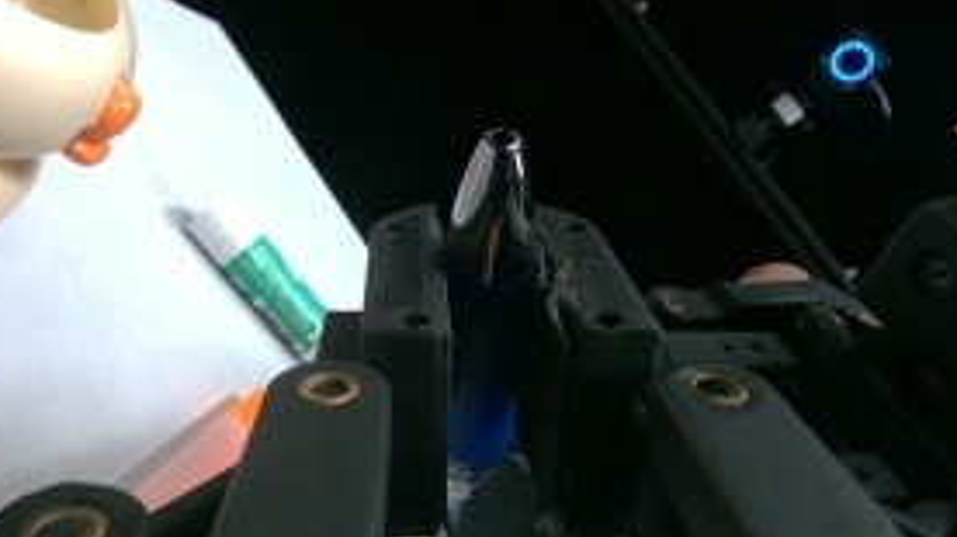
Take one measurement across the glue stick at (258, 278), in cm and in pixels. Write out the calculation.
Real span ≈ 2.6 cm
Edge pixels: (241, 293), (283, 257)
Span in pixels = √((283 − 241)² + (293 − 257)²) = 55 px
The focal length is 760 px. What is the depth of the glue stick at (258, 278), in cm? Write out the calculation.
Depth = focal length × real span / span in pixels = 760 × 2.6 / 55 = 35.9 cm
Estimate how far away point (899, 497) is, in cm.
14.2
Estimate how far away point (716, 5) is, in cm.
112.2
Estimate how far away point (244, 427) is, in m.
0.27
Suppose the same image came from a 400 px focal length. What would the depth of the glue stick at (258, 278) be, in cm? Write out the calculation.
Depth = focal length × real span / span in pixels = 400 × 2.6 / 55 = 18.9 cm
